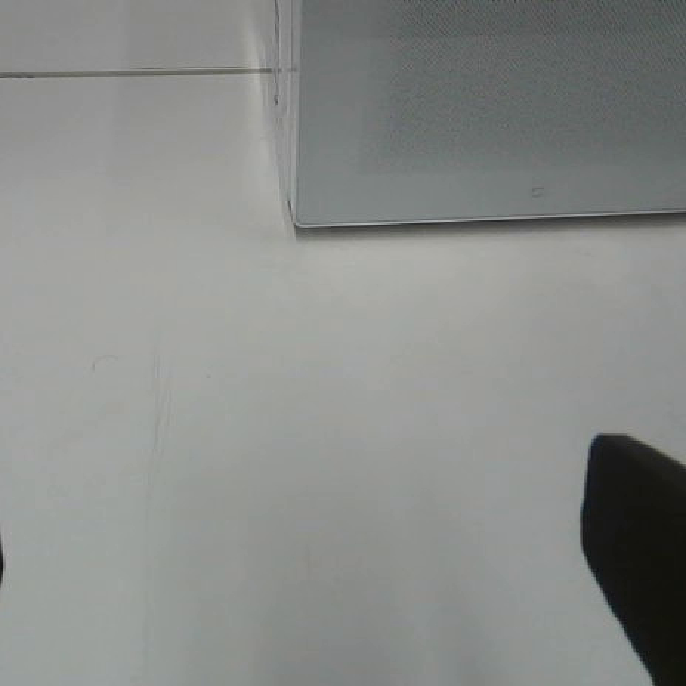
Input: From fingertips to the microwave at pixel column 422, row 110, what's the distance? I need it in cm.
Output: 40.0 centimetres
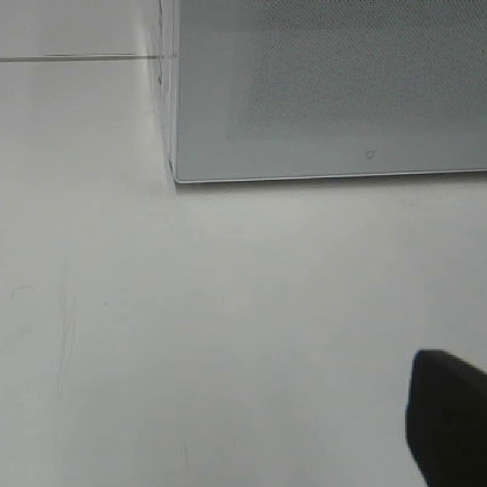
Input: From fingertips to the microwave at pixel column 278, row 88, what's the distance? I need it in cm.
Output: 40.0 centimetres
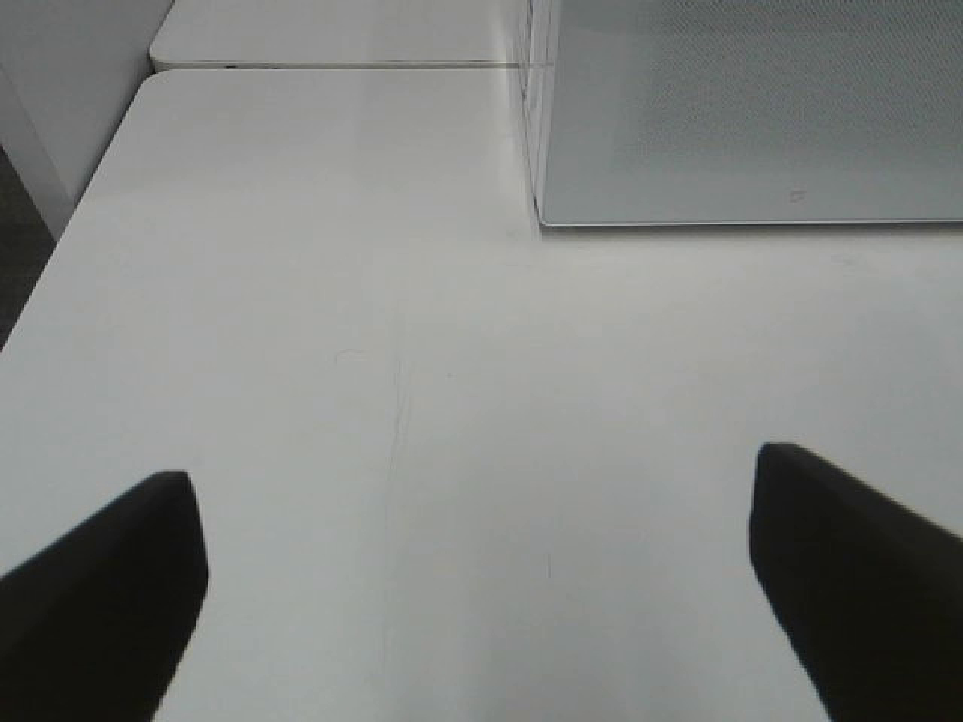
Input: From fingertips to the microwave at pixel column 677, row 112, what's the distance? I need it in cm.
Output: 40.7 centimetres
